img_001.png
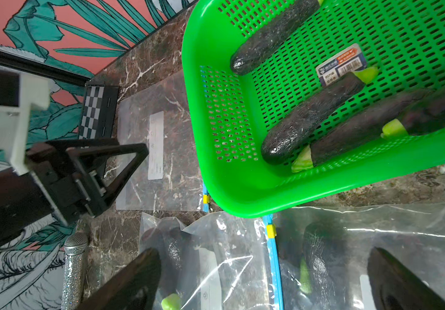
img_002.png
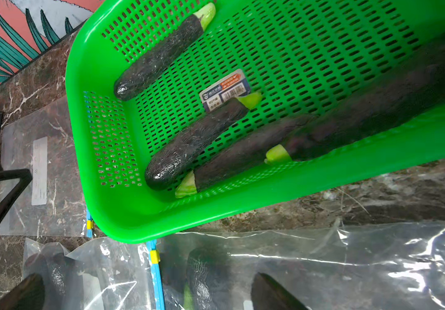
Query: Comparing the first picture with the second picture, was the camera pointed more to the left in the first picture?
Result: Yes.
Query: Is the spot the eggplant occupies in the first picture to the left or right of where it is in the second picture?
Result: Right.
